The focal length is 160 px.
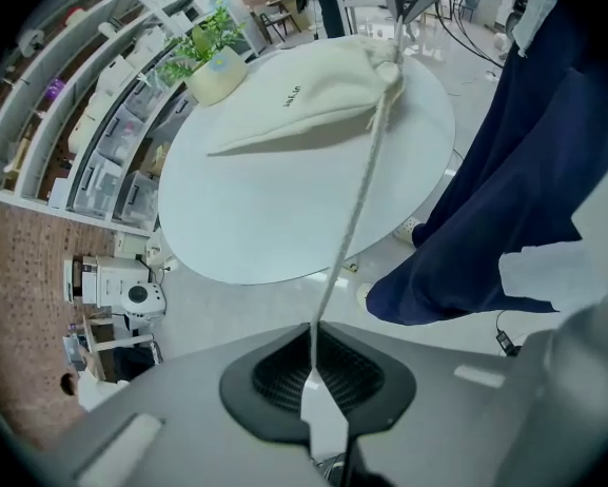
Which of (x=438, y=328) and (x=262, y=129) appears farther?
(x=438, y=328)

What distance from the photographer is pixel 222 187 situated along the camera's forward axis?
0.184 m

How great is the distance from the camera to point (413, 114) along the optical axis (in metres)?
0.117

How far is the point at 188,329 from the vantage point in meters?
1.050

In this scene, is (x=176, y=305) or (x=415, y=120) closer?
(x=415, y=120)

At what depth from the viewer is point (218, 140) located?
0.199 metres

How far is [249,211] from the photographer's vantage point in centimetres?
16.3

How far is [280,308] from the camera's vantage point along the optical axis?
826 millimetres

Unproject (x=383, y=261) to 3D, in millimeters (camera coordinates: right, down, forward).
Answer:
(372, 86, 697)

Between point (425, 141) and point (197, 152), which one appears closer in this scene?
point (425, 141)

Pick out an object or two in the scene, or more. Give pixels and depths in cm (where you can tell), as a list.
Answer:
- string (354,214)
- bag (309,104): 14.7 cm

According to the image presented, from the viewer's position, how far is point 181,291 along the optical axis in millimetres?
1126

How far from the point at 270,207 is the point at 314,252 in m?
0.064

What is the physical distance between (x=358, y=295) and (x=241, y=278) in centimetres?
67.5

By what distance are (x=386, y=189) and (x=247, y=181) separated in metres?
0.144

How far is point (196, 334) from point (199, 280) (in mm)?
436

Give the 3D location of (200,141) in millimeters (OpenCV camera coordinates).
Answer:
(-178, -175, 222)

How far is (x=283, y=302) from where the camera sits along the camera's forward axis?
82.6 centimetres
